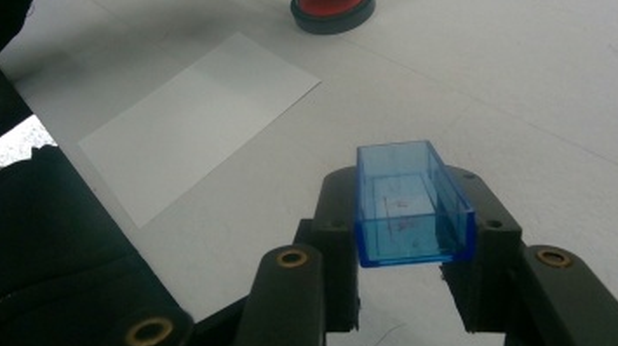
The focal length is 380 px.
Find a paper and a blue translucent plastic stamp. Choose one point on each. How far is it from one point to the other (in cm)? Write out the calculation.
Paper: at (159, 146), depth ≈ 25.5 cm
Blue translucent plastic stamp: at (403, 226), depth ≈ 8.0 cm
Offset across the image ≈ 15.1 cm
Depth offset = 25.5 − 8.0 = 17.5 cm
Distance = √(offset across the image² + depth offset²) = √(15.1² + 17.5²) = 23.1 cm
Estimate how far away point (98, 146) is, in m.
0.27
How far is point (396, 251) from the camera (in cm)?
8.0
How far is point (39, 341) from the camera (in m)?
0.19
